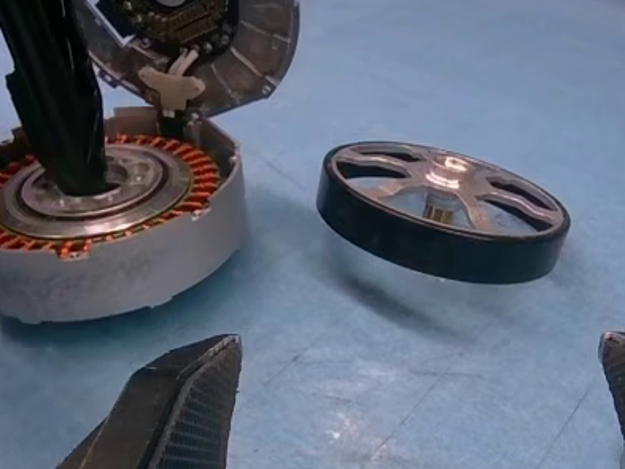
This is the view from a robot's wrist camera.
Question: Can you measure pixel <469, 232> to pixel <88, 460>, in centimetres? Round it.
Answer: 14 centimetres

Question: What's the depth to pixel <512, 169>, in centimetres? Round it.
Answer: 29 centimetres

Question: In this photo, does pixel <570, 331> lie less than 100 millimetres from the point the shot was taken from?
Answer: No

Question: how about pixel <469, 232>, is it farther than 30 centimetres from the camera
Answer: No

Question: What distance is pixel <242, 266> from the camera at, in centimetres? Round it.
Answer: 22 centimetres

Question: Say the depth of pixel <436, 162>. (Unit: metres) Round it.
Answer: 0.22 metres

